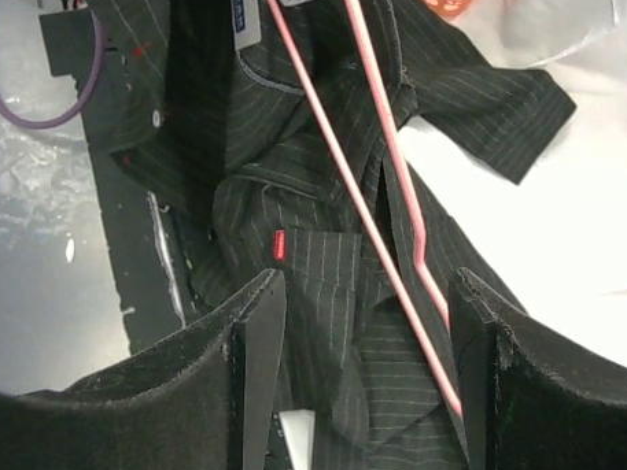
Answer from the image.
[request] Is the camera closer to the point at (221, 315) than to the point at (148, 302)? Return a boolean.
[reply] true
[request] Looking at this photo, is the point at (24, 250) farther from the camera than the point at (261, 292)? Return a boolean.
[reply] true
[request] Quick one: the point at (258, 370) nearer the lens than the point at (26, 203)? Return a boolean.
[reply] true
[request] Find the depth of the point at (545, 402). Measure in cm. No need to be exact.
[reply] 7 centimeters
